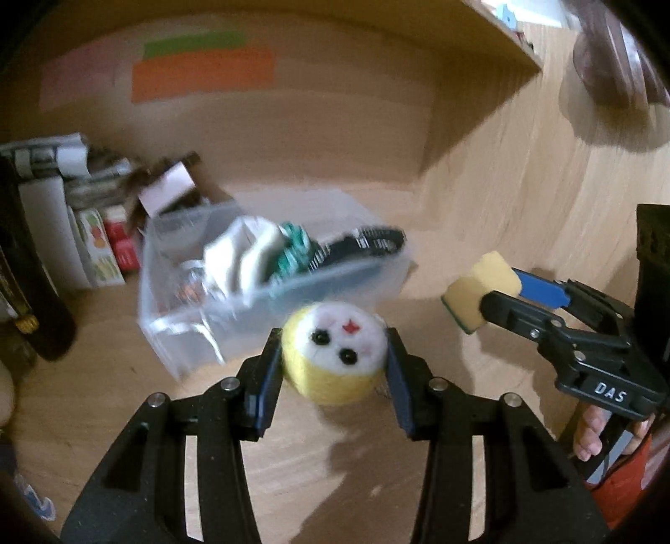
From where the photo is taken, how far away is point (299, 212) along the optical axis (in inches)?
13.27

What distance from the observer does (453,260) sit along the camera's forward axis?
389 millimetres

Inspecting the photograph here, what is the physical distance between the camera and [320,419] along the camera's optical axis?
17.6 cm

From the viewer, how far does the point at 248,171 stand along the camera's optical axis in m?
0.359

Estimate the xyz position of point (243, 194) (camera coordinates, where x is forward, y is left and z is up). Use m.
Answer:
(0.377, 0.142, 0.121)

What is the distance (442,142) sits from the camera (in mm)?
419

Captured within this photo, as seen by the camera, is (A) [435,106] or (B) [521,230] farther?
(A) [435,106]

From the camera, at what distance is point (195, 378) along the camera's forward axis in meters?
0.183

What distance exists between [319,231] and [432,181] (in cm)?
26.8

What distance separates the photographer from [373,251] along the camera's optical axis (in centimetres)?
21.6

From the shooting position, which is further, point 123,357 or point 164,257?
point 164,257

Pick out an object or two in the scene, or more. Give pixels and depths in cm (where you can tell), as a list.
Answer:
- clear plastic bin [176,335]
- sponge [482,289]: 14.2 cm

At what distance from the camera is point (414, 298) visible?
12.00 inches

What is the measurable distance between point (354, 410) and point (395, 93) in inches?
18.65

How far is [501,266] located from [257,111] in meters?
0.356

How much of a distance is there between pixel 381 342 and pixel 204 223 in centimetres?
25.7

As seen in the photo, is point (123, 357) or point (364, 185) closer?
point (123, 357)

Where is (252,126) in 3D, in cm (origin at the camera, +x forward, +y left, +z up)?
(31.9, 11.8, 20.9)
